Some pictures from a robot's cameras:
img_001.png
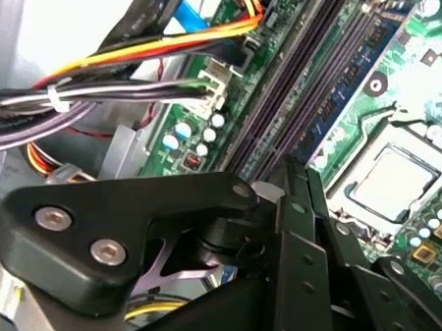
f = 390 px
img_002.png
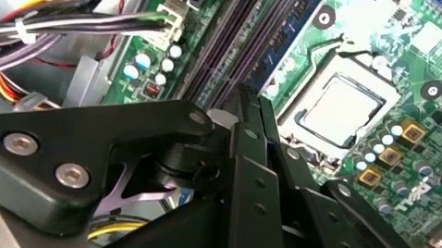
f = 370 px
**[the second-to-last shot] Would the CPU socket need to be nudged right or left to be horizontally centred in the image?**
Left.

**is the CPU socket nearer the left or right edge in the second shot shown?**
Right.

